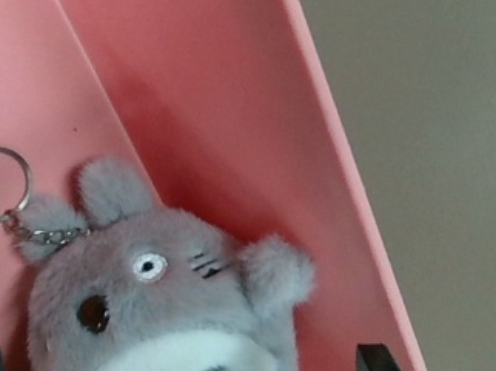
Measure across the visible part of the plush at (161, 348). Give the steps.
Real span ≈ 8.3 cm
Edge pixels: (29, 327), (296, 370)
Span in the image = sqrt((296 - 29)^2 + (370 - 327)^2) = 270 px
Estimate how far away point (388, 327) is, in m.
0.169
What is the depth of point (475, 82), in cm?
34.6
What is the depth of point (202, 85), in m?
0.167
